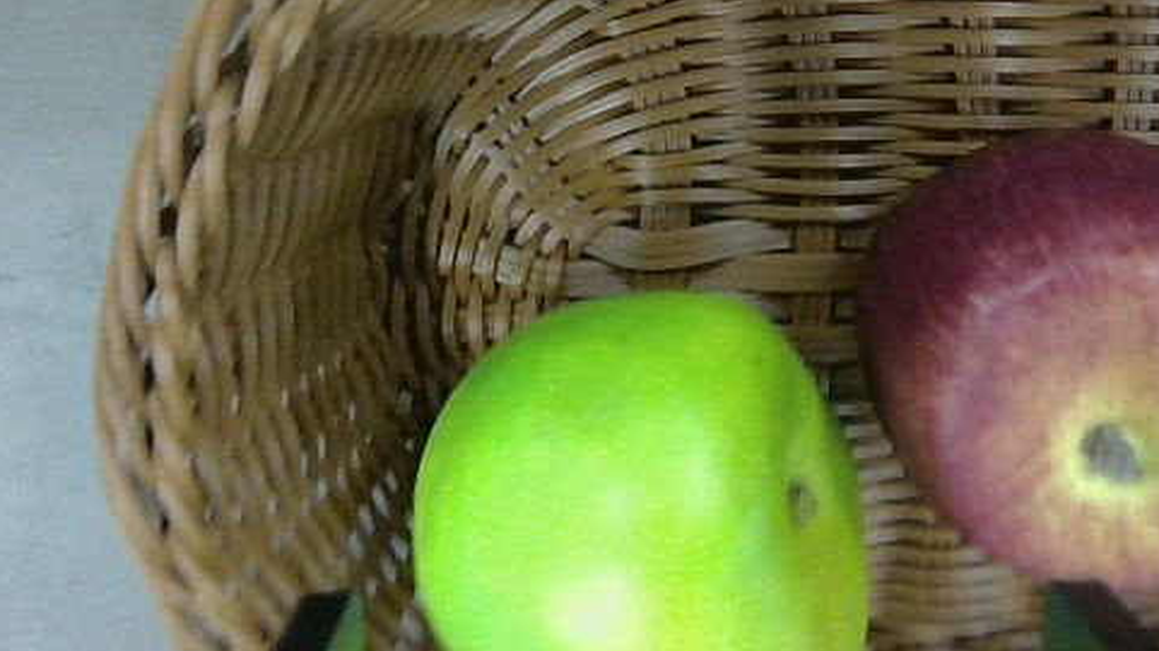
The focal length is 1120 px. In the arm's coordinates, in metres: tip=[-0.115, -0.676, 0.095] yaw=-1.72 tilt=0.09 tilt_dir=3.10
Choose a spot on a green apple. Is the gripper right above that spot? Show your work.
Green apple: at (699, 562)
Spot straight below the gripper: (684, 544)
Error right in the image: about 0.002 m
Error up in the image: about -0.003 m
Image right, in the arm's axes = (cos(yaw), sin(yaw)) = (cos(-1.72), sin(-1.72)) = (-0.149, -0.989)
Image up, in the arm's axes = (-sin(yaw), cos(yaw)) = (0.989, -0.149)
Move = error right * image right + error up * image up = 0.002 * (-0.149, -0.989) + (-0.003) * (0.989, -0.149) = (-0.003, -0.002) m
New position = tip + move = (-0.115, -0.676) + (-0.003, -0.002) = (-0.118, -0.678) m
Distance to move = sqrt((-0.003)^2 + (-0.002)^2) = 0.004 m
Lined up (within 0.02 m)? 0.004 < 0.02, so yes
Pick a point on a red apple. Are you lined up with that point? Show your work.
Red apple: at (1092, 333)
Spot straight below the gripper: (684, 544)
Error right in the image: about 0.062 m
Error up in the image: about 0.035 m
Image right, in the arm's axes = (cos(yaw), sin(yaw)) = (cos(-1.72), sin(-1.72)) = (-0.149, -0.989)
Image up, in the arm's axes = (-sin(yaw), cos(yaw)) = (0.989, -0.149)
Move = error right * image right + error up * image up = 0.062 * (-0.149, -0.989) + 0.035 * (0.989, -0.149) = (0.025, -0.067) m
New position = tip + move = (-0.115, -0.676) + (0.025, -0.067) = (-0.090, -0.743) m
Distance to move = sqrt(0.025^2 + (-0.067)^2) = 0.072 m
Lined up (within 0.02 m)? 0.072 >= 0.02, so no
